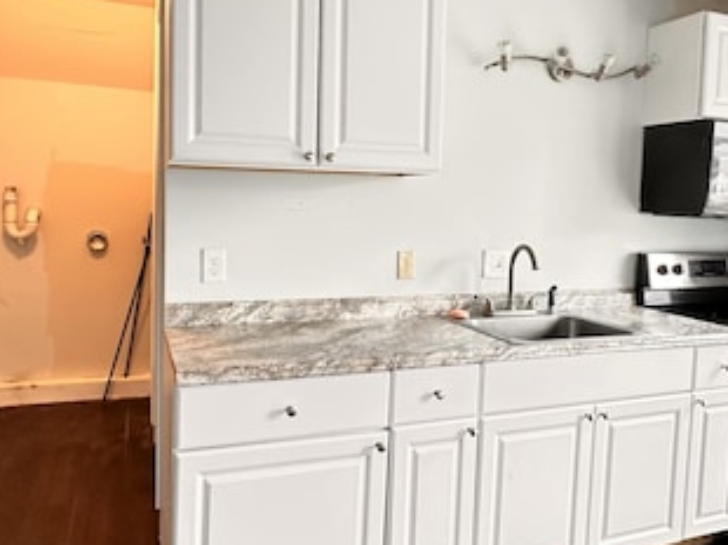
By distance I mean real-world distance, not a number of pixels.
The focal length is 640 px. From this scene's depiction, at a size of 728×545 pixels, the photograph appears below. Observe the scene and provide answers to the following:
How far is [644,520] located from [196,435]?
1.69 m

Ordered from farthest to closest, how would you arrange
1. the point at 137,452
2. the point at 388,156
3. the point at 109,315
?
the point at 109,315
the point at 137,452
the point at 388,156

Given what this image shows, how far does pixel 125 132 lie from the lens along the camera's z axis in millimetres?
4133

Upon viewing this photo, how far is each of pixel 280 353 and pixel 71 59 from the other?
2.82 metres

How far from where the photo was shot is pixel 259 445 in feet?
5.99

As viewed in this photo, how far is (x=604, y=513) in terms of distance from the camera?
92.0 inches

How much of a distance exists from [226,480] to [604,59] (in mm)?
2423

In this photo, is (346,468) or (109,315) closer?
(346,468)

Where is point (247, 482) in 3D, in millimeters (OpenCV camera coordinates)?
(-319, 576, 1822)

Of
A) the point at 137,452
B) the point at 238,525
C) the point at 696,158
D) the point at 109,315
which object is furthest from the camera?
the point at 109,315

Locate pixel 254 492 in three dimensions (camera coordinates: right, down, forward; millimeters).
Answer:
(-301, 605, 1831)

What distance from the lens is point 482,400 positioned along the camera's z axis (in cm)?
208

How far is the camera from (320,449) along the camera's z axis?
6.20ft

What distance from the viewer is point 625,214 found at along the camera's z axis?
3.06m

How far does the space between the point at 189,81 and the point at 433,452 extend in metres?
1.38

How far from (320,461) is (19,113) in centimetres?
320

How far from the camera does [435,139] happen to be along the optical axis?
226 cm

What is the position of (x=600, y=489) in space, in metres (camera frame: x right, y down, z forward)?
(0.84, 0.77, 2.32)

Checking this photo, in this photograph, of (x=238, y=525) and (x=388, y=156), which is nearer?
(x=238, y=525)

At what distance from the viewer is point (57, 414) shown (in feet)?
13.0

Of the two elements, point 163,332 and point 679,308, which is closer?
point 163,332

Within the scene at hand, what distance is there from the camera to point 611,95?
2959mm

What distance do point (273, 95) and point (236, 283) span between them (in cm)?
73
